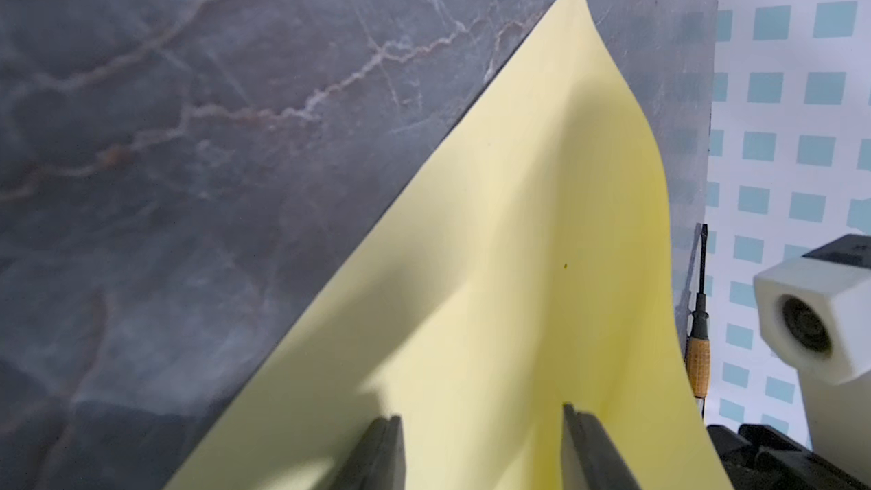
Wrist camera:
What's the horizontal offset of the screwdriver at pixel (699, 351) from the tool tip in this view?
224mm right
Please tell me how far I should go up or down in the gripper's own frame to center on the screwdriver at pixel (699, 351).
253mm down
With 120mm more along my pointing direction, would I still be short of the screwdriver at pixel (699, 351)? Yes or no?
yes
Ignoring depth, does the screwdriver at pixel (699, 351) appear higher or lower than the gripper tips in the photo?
higher
